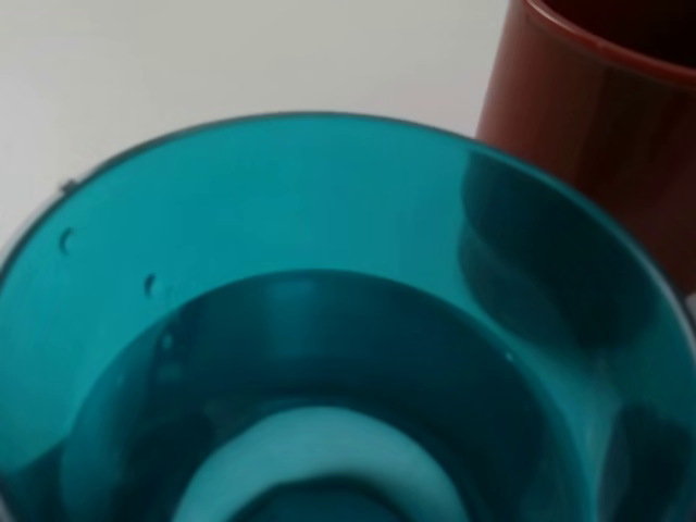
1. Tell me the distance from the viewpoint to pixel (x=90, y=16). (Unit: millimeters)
302mm
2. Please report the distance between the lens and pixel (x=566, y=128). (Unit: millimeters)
155mm
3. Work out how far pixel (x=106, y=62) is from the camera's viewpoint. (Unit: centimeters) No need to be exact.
28cm
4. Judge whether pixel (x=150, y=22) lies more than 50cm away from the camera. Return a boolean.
False
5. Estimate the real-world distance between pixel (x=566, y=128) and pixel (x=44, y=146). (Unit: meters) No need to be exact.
0.18m
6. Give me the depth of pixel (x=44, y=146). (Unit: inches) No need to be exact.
9in
